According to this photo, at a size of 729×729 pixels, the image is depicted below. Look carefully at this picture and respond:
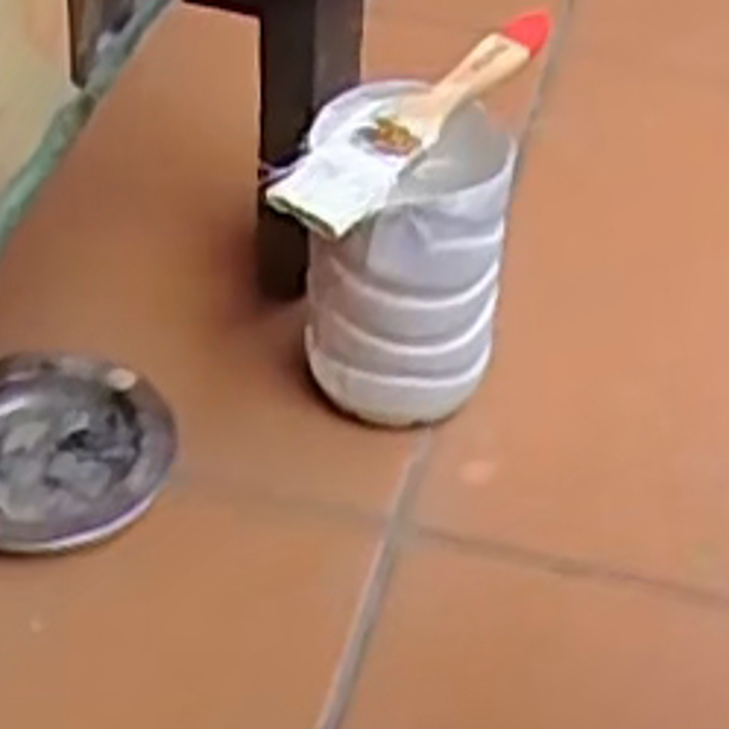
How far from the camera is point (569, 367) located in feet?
2.633

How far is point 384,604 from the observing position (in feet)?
2.252

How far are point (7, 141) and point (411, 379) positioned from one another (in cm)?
33.6

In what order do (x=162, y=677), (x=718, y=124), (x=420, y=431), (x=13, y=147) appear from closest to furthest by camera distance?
(x=13, y=147) < (x=162, y=677) < (x=420, y=431) < (x=718, y=124)

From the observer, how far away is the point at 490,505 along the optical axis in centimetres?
73.9

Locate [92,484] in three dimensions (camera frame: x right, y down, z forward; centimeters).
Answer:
(-11.6, 5.1, 72.5)

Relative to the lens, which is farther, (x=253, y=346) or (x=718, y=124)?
(x=718, y=124)

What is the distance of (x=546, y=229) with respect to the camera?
86.0 cm

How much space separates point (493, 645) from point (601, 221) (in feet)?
0.953

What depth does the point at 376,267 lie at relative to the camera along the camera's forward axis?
697 mm

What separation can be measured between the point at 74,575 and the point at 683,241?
39.9 cm

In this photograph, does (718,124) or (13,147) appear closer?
(13,147)

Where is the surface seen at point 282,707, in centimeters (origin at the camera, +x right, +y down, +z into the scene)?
(-3.3, 13.7, 68.0)

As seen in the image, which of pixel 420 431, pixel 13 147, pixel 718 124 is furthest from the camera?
pixel 718 124

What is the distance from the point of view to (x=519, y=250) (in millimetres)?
846

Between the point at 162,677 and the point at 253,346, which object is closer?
the point at 162,677

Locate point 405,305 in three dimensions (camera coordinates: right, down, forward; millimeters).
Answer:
(17, -25, 712)

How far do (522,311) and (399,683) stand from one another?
22.1cm

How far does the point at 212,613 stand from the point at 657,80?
0.490 metres

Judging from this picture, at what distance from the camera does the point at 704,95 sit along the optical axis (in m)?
1.033

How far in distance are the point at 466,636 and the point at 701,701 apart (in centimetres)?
9.6

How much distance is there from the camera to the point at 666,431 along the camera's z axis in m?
0.788

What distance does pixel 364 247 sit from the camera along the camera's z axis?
690 mm
